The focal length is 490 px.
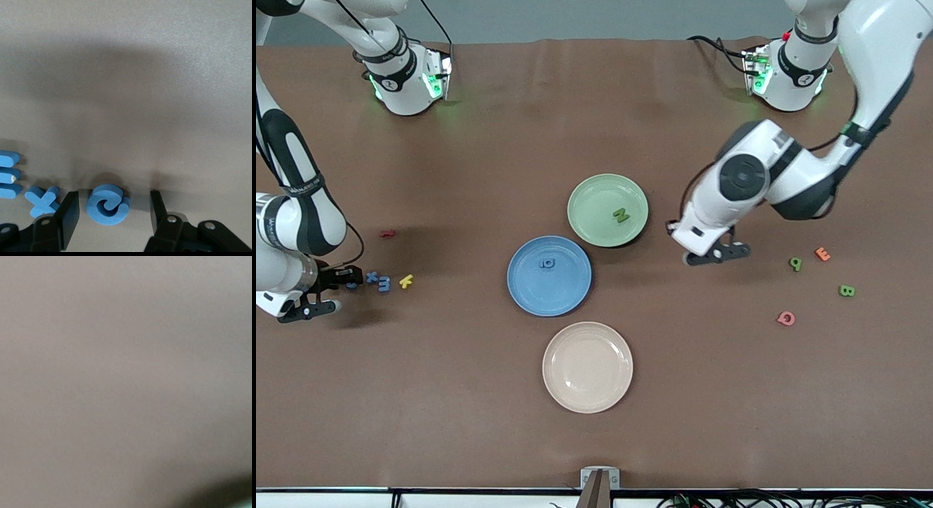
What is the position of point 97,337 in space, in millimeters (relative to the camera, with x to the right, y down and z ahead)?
(-15, -22, 251)

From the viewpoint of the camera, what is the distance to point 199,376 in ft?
0.868

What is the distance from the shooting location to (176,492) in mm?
284

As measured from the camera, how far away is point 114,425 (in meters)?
0.267

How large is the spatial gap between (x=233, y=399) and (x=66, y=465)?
0.096 metres

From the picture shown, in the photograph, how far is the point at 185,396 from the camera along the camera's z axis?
0.267m

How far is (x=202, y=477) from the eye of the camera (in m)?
0.283

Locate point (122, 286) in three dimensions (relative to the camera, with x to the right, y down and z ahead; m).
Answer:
(-0.003, -0.047, 0.245)

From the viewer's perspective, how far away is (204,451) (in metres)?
0.278

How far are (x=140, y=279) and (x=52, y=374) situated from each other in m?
0.065

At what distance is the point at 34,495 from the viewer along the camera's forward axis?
0.274m

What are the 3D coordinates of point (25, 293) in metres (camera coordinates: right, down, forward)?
(-0.050, -0.044, 0.239)

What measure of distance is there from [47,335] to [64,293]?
0.023 m

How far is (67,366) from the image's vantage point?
0.832 feet

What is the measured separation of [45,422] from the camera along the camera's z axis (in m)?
0.261
